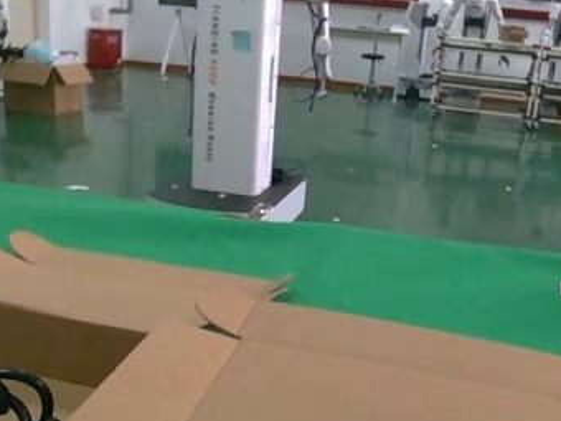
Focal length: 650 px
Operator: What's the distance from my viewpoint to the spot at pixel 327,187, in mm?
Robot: approx. 3812 mm
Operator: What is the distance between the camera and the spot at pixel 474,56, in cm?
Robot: approx. 620.8 cm
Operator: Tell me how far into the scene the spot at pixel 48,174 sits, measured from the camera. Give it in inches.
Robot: approx. 150.1 in
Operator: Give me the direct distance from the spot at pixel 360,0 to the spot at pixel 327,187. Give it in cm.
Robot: approx. 351.9 cm
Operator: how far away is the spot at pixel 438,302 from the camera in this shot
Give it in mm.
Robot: approx. 629 mm
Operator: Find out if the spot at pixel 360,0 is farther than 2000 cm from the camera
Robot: nope
